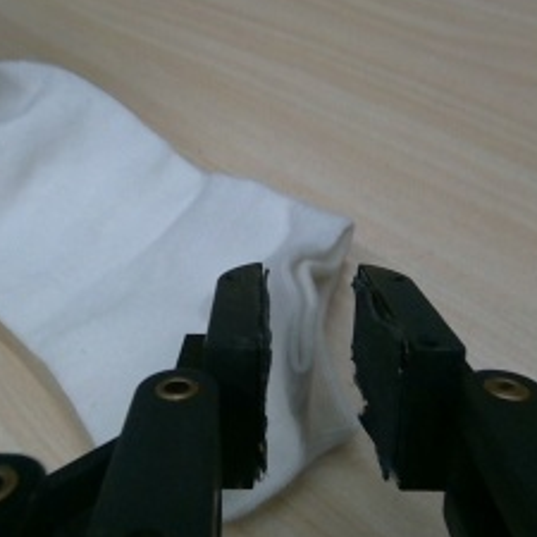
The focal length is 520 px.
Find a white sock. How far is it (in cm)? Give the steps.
Position in the image: (84, 230)
Opposite edges: (64, 387), (185, 160)
Span in the image = √((185 - 64)² + (387 - 160)²) = 257 px
Real span ≈ 8.0 cm
Distance from the camera = focal length · real span / span in the image = 520 · 8.0 / 257 = 16.2 cm
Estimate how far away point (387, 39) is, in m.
0.212
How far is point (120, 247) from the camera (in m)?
0.158
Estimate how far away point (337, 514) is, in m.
0.126
